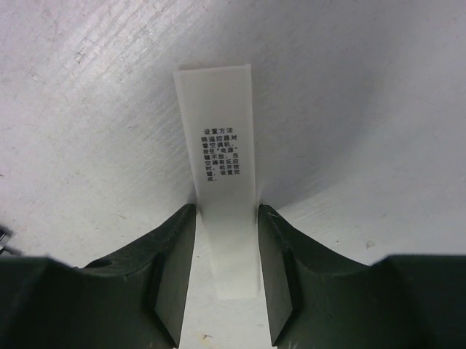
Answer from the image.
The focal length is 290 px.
Which is closer to the camera if you compare the point at (274, 45) and the white battery cover near (219, 138)?
point at (274, 45)
How far apart are the white battery cover near (219, 138) and the point at (340, 173) in real space, point to point? Measure in inches. Number only.
2.4
Which is nearest the camera out of the point at (228, 247) and the point at (27, 62)?
point at (27, 62)
